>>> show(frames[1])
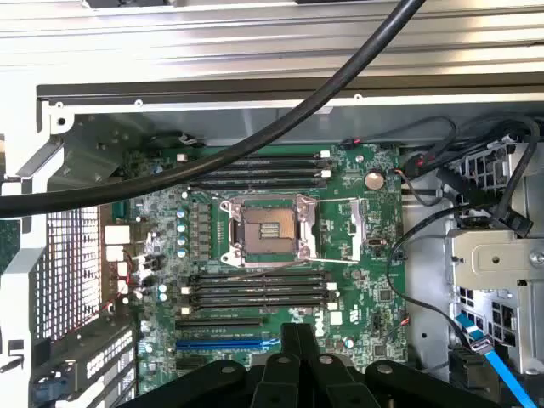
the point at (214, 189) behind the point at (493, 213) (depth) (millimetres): 69
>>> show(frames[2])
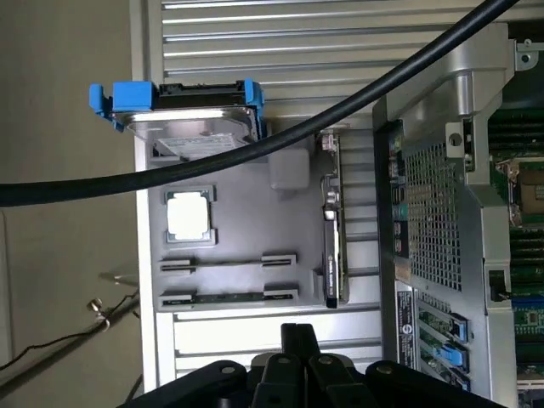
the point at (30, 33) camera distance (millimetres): 1276
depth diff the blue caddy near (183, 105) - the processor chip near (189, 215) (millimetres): -131
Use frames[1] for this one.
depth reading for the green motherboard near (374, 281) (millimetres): 357
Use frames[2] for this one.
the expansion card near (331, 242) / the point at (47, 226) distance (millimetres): 1290
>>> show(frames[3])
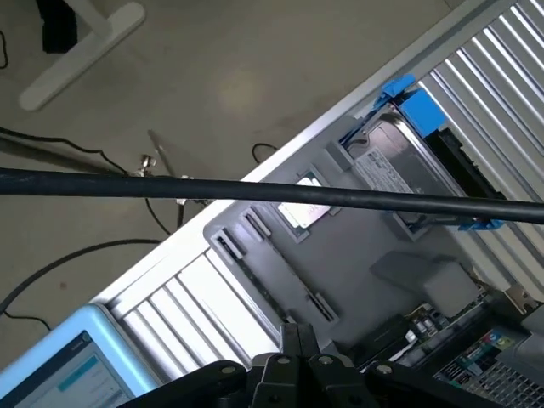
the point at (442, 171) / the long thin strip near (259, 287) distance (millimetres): 206
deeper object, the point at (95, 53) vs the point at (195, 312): point at (95, 53)
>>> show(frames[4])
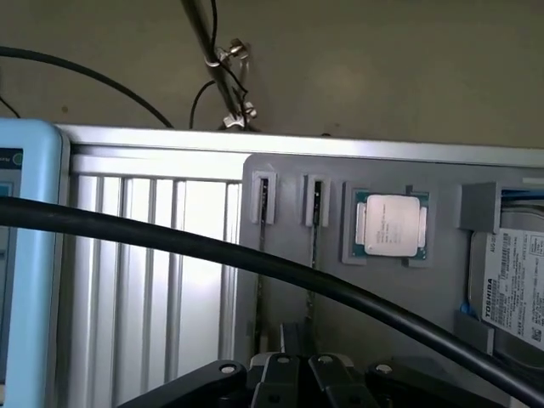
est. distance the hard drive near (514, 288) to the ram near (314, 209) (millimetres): 126
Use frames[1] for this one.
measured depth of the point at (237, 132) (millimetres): 319
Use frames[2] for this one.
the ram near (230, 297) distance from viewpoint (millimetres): 359
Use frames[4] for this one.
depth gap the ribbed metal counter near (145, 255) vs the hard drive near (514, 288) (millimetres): 59
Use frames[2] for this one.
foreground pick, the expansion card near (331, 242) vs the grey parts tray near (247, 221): expansion card
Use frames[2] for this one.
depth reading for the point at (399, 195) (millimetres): 341
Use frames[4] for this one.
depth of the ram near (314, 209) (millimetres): 225
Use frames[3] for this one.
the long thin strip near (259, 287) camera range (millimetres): 341
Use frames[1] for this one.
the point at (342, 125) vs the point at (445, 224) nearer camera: point at (342, 125)
